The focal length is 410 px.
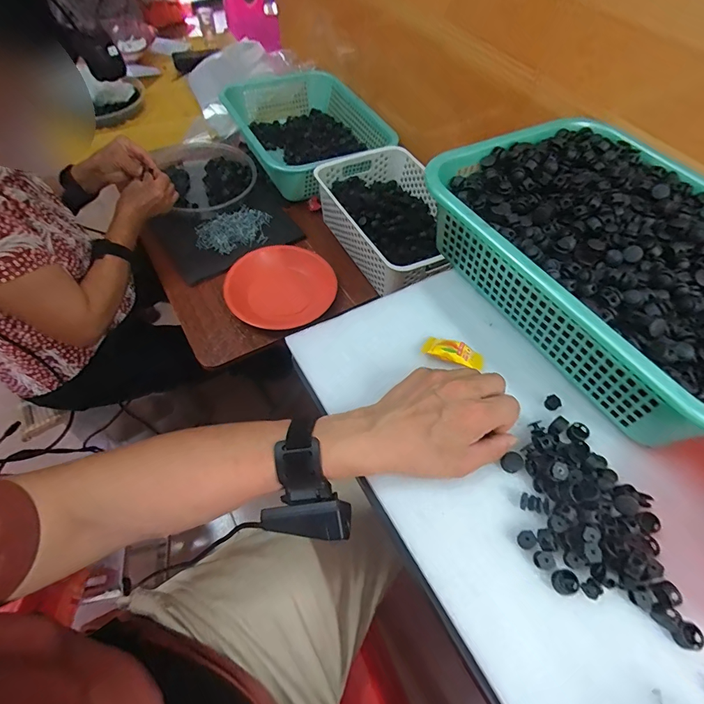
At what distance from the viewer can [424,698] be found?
870mm

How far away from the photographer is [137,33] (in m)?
1.328

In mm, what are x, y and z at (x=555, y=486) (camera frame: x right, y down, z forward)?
(166, 110, 331)

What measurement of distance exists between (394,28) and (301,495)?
1191 mm

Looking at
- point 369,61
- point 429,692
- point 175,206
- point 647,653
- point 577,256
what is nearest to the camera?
point 647,653

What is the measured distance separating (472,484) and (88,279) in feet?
2.172

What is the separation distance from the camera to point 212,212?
2.696 feet

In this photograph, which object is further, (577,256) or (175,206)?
(175,206)

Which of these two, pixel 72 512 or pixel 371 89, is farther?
pixel 371 89

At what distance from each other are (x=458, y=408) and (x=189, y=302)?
0.574 m

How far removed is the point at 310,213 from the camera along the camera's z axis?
0.870 metres

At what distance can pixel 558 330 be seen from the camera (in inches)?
14.90

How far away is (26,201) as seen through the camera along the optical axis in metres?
0.627

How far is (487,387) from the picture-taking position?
0.343 meters

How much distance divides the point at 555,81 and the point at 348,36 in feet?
2.475

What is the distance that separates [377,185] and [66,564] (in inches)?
32.43

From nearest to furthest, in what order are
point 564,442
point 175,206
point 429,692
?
1. point 564,442
2. point 175,206
3. point 429,692

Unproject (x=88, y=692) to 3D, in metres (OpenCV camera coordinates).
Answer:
(-0.160, 0.207, 0.246)

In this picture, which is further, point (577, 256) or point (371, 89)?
point (371, 89)

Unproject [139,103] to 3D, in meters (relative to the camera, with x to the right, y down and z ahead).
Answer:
(-0.567, -0.663, 1.081)

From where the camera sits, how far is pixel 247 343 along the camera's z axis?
685mm

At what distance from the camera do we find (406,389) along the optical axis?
0.352m

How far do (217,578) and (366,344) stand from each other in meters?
0.304
